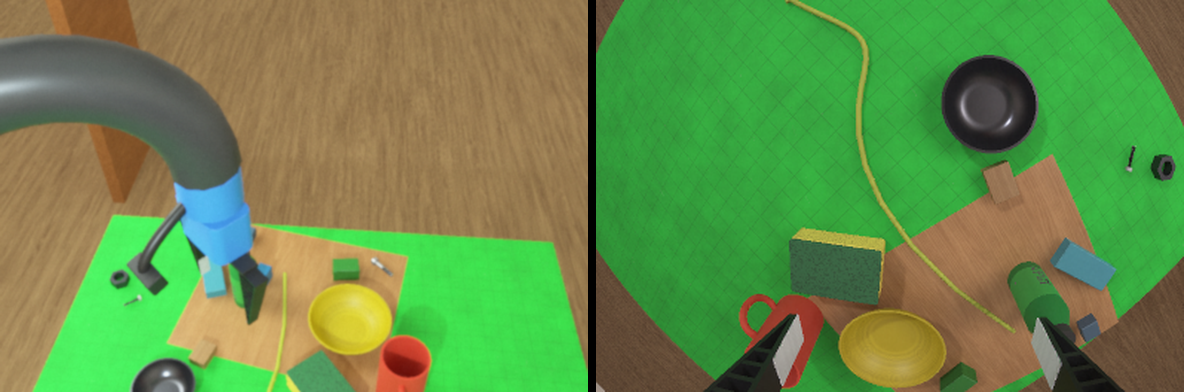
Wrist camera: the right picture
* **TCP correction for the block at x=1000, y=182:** 0.09 meters to the right, 0.02 meters up.
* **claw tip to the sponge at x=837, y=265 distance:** 0.24 meters.
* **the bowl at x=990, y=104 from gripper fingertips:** 0.27 meters.
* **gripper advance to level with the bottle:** 0.16 meters.
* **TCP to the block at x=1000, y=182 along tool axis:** 0.23 meters.
